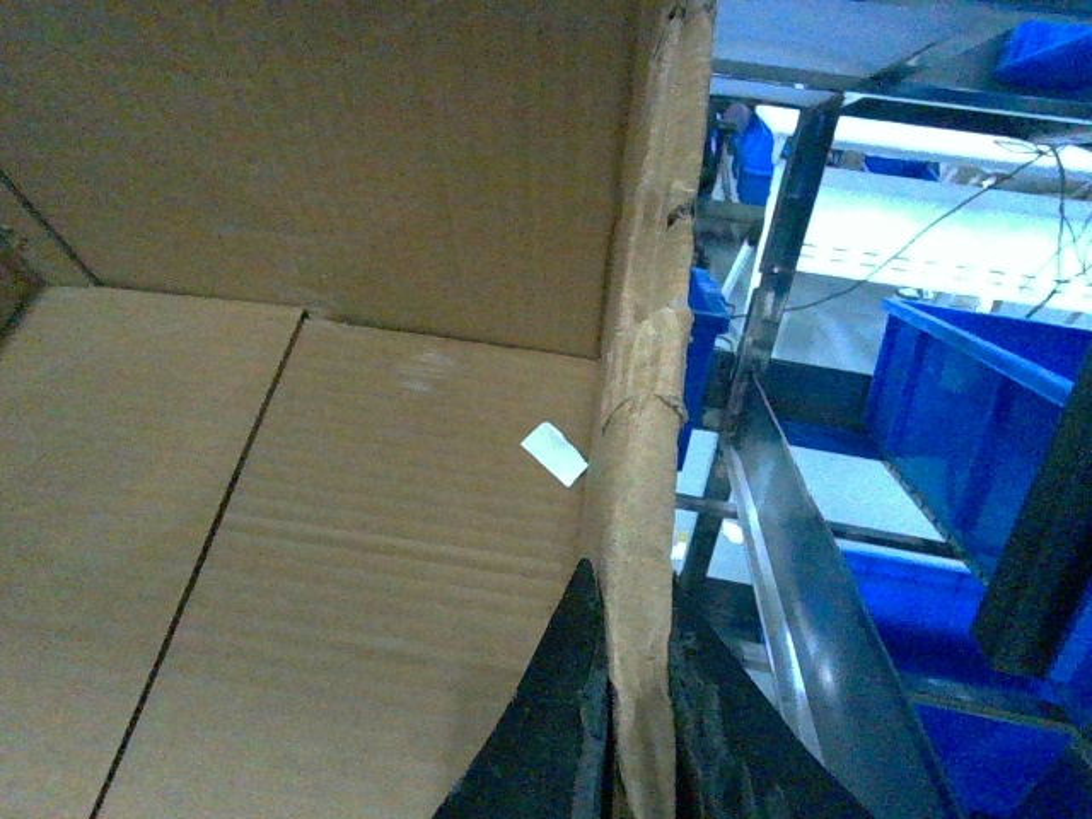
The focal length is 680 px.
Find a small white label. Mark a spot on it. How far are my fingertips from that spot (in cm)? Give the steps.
Where the fingertips would meet: at (619, 575), depth ≈ 10.1 cm
Small white label: at (555, 454), depth ≈ 29.5 cm
Ahead = object depth - fingertip depth = 29.5 - 10.1 = 19.4 cm
Right of the fingertips ≈ -1.0 cm
Down from the fingertips ≈ -0.8 cm
Straight-line distance = sqrt(ahead^2 + right^2 + down^2) = sqrt(19.4^2 + (-1.0)^2 + (-0.8)^2) = 19.4 cm
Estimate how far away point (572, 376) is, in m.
0.32
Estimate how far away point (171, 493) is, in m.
0.28
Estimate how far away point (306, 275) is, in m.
0.31
